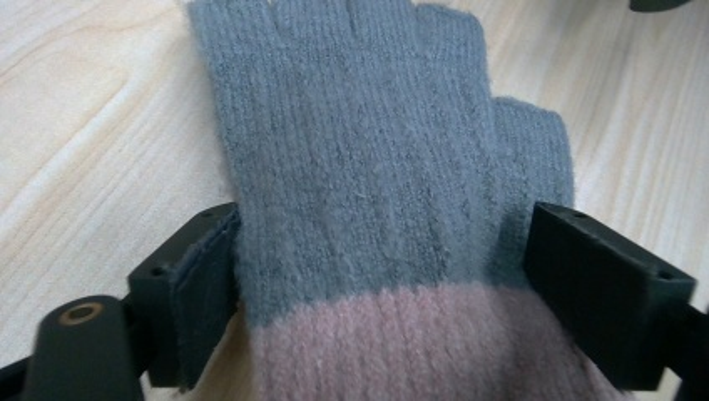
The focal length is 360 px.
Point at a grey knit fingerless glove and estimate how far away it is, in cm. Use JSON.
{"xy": [377, 167], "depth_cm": 8.9}
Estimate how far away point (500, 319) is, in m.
0.085
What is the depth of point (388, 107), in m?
0.095
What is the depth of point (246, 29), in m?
0.098
